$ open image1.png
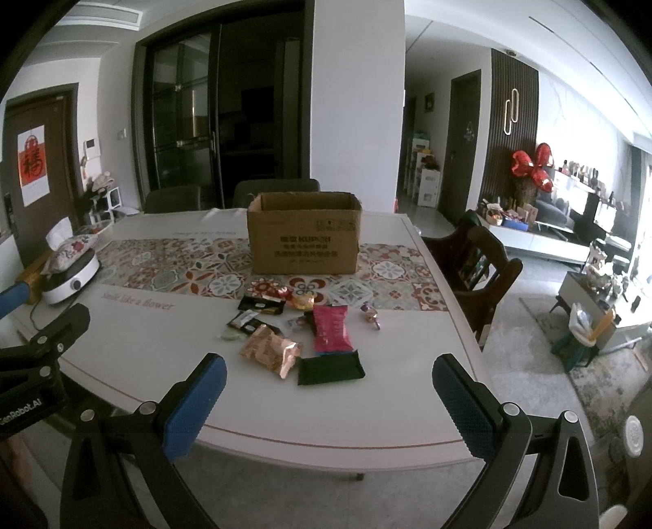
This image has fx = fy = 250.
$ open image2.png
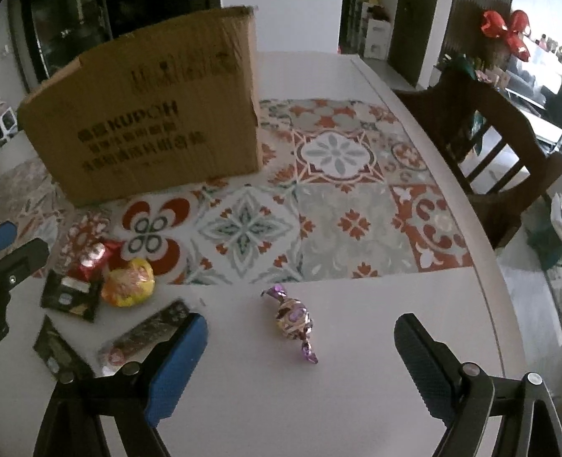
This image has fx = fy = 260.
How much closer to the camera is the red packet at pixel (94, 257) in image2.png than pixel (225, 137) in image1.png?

137.8 centimeters.

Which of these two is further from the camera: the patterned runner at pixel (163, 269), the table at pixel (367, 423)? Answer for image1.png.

The patterned runner.

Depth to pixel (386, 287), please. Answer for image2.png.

17.2 centimeters.

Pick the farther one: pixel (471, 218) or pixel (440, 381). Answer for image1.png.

Pixel (471, 218).

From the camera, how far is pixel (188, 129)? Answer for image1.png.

148.9 centimeters.

